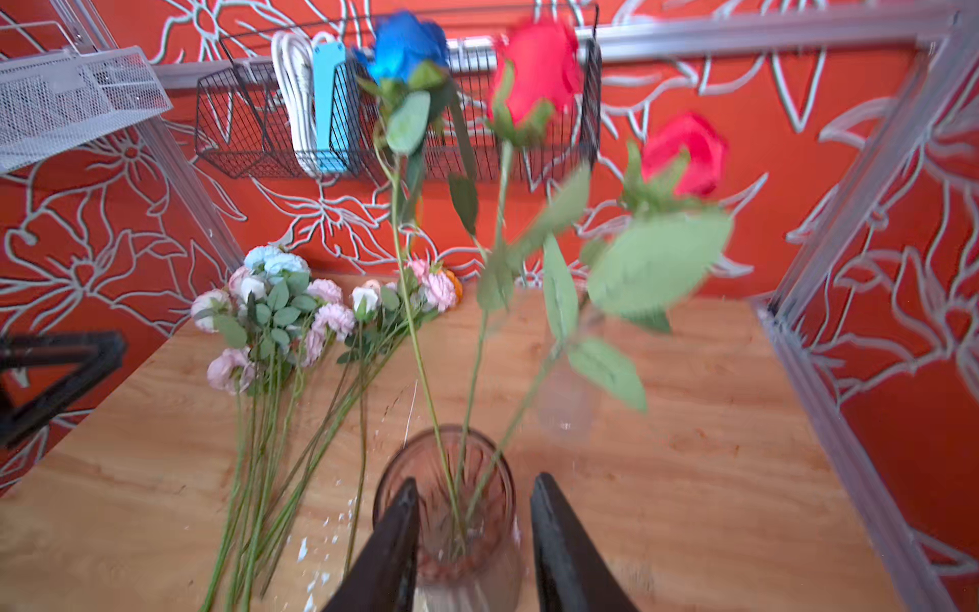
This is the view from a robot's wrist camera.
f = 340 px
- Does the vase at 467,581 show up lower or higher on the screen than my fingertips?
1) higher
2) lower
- 2)
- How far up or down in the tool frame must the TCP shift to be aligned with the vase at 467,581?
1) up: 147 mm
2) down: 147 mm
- 2)
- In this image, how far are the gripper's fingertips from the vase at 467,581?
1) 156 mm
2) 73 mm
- 1)
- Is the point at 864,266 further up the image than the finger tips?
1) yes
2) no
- 1)
